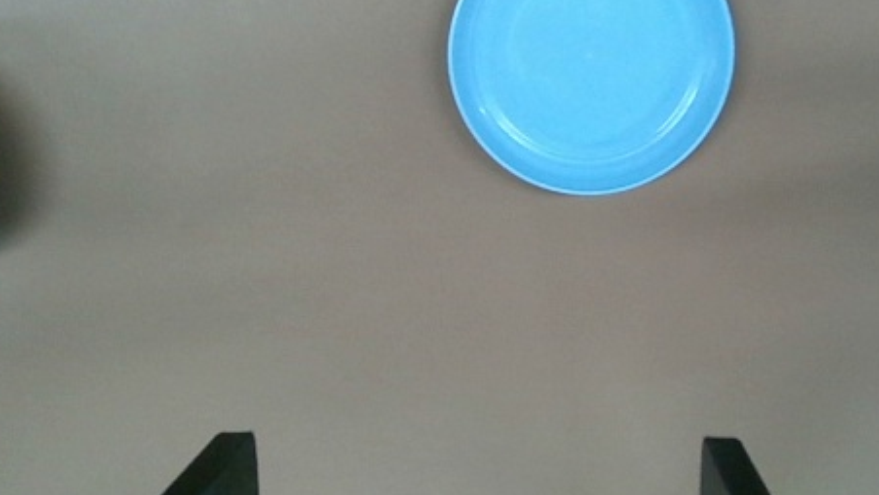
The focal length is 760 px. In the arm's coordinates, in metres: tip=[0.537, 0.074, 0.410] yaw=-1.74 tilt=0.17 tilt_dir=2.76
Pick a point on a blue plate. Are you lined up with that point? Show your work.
Blue plate: at (591, 30)
Where the gripper would land: (535, 109)
Offset right in the picture ≈ 0.039 m
Offset up in the picture ≈ 0.056 m
Picture right, in the arm's axes = (cos(yaw), sin(yaw)) = (cos(-1.74), sin(-1.74)) = (-0.168, -0.986)
Picture up, in the arm's axes = (-sin(yaw), cos(yaw)) = (0.986, -0.168)
Move = offset right · picture right + offset up · picture up = 0.039 · (-0.168, -0.986) + 0.056 · (0.986, -0.168) = (0.049, -0.048) m
Target = tip + move = (0.537, 0.074) + (0.049, -0.048) = (0.586, 0.026) m
Distance to move = √(0.049² + (-0.048)²) = 0.069 m
Lined up (within 0.02 m)? 0.069 ≥ 0.02, so no
